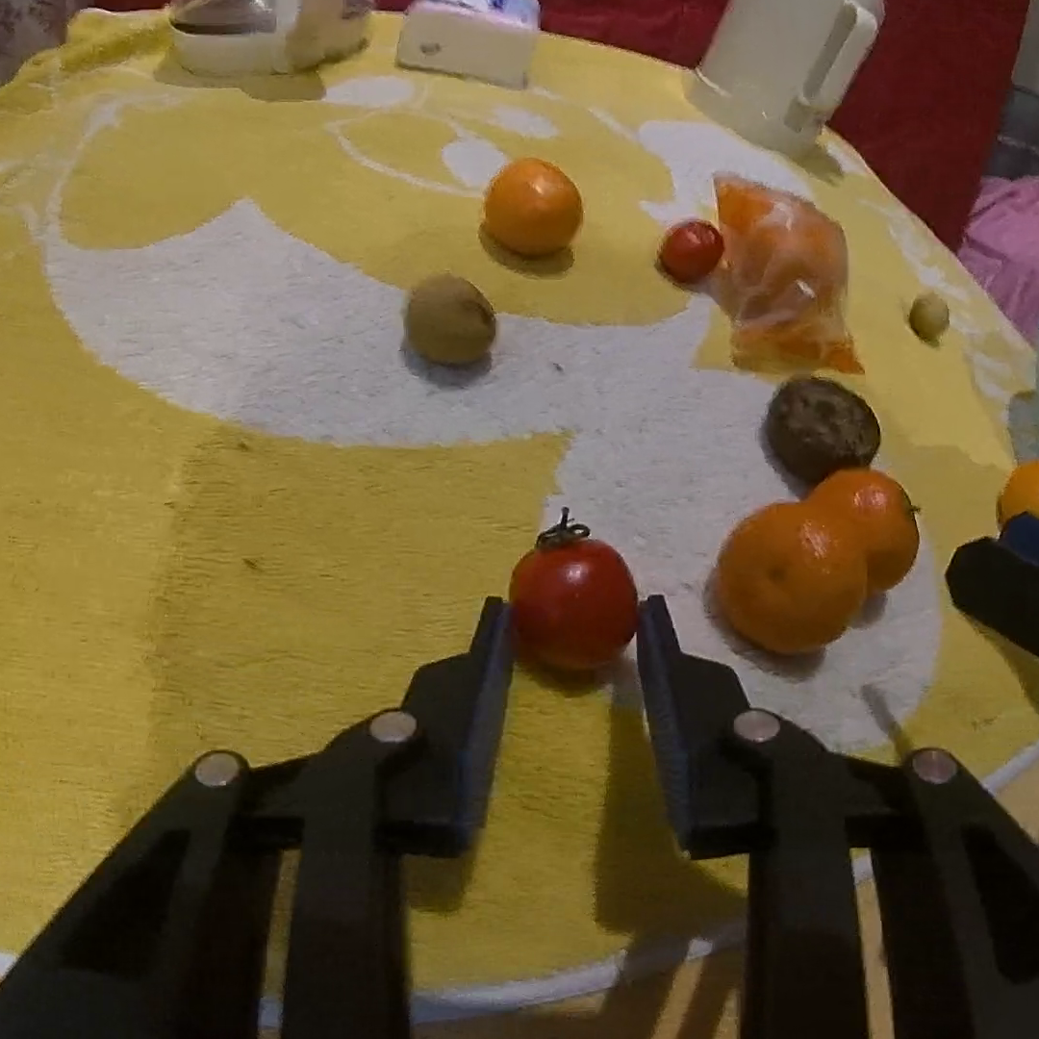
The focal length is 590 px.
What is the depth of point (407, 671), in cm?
12.1
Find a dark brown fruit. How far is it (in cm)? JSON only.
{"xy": [823, 427], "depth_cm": 18.3}
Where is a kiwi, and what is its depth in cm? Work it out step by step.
Pixel: (448, 319)
Edges: (450, 273), (450, 367)
Size in the image = 367 - 273 = 94 px
Real size: about 2.8 cm
Distance from the camera = focal length * real size / size in the image = 590 * 2.8 / 94 = 17.6 cm
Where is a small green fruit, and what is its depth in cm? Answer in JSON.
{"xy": [929, 315], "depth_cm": 29.3}
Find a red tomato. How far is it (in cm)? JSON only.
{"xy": [573, 605], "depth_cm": 11.9}
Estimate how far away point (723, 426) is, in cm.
19.9
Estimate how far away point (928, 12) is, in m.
0.75
